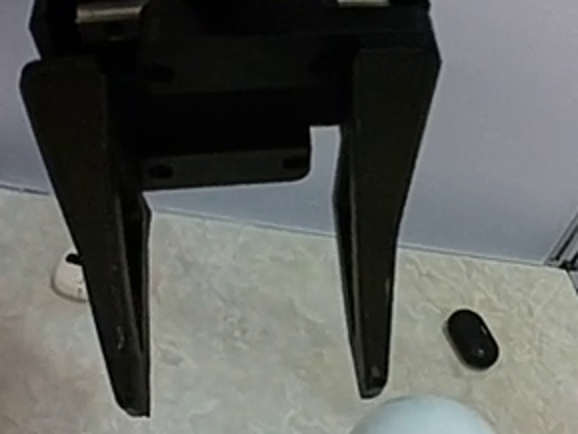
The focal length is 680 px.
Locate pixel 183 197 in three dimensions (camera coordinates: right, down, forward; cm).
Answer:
(-11.0, -2.1, 70.7)

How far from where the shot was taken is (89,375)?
20.59 inches

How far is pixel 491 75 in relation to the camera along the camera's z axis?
2.181ft

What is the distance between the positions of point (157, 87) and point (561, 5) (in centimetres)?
56.4

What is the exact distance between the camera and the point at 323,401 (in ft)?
1.843

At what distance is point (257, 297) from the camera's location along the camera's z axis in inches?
24.93

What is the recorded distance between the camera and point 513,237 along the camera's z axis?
821mm

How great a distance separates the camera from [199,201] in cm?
71.0

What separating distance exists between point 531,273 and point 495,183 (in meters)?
0.116

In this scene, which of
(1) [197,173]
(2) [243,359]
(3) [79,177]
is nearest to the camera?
(3) [79,177]

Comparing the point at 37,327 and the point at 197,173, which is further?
the point at 37,327

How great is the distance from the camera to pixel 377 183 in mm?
150

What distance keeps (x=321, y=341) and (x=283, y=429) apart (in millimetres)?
106

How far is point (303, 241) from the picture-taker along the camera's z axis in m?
0.709

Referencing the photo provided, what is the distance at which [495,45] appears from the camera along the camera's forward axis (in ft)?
2.104

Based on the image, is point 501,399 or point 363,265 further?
point 501,399

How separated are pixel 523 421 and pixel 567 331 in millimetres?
157

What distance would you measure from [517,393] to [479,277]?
0.160m

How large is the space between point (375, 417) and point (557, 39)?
0.639 m

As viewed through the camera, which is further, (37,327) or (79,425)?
(37,327)

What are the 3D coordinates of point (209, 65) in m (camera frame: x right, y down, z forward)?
(-0.020, -0.036, 0.161)

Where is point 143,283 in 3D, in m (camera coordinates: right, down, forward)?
(-0.036, 0.016, 0.166)

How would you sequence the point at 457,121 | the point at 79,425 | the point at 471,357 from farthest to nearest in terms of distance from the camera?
the point at 457,121, the point at 471,357, the point at 79,425
